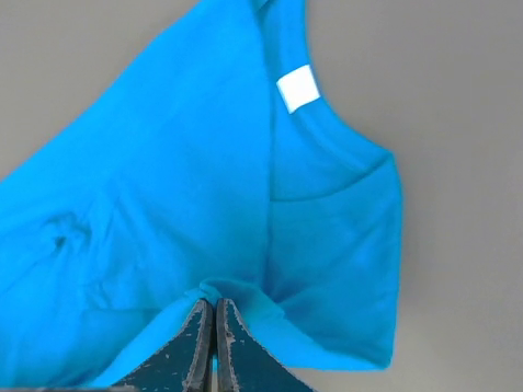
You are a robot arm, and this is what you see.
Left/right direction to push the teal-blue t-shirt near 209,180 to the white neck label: right.
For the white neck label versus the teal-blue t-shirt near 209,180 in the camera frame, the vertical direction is up.
